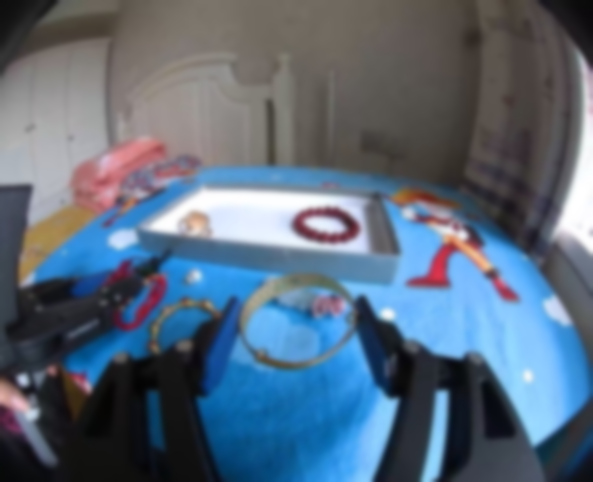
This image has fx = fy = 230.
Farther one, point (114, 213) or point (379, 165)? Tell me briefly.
Between point (114, 213) and point (379, 165), the one lying at greater depth is point (379, 165).
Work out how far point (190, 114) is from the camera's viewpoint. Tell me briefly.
Seen from the camera, point (190, 114) lies at a depth of 37.1 in.
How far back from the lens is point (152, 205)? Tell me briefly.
Looking through the camera, point (152, 205) is about 14.8 in away.
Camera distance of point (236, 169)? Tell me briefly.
The camera is separated from point (236, 169) by 20.9 in.
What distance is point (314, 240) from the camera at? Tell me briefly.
The estimated depth of point (314, 240) from the camera is 9.9 in.
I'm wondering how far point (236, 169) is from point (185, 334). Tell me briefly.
A straight line from point (185, 334) to point (236, 169) would be 18.2 in long.
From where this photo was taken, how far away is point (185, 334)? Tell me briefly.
Relative to the camera, point (185, 334) sits at a depth of 5.8 in.
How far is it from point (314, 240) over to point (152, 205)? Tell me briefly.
A straight line from point (314, 240) to point (152, 205) would be 13.1 in long.
